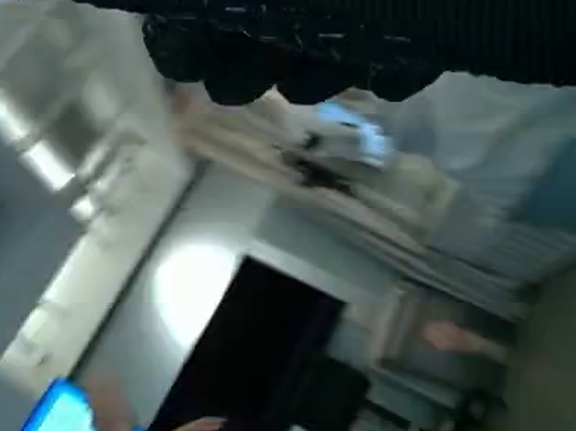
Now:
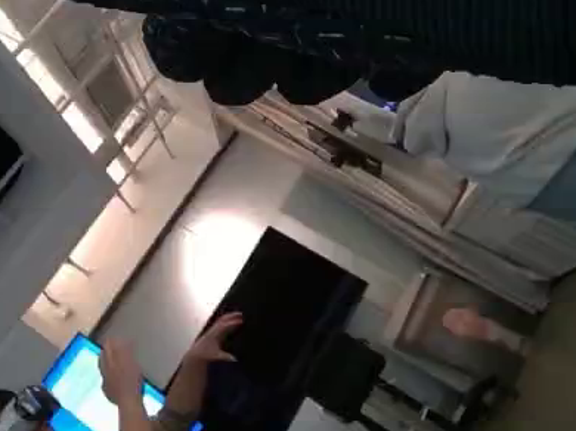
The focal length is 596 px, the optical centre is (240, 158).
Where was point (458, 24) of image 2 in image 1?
on the gripper
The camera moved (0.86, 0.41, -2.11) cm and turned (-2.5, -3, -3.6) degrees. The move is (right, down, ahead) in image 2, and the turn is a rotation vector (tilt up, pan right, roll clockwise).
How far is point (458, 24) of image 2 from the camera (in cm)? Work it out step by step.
Same point in image 1: it moves with the camera, so can't triangulate
Estimated depth ≈ 6.4 cm
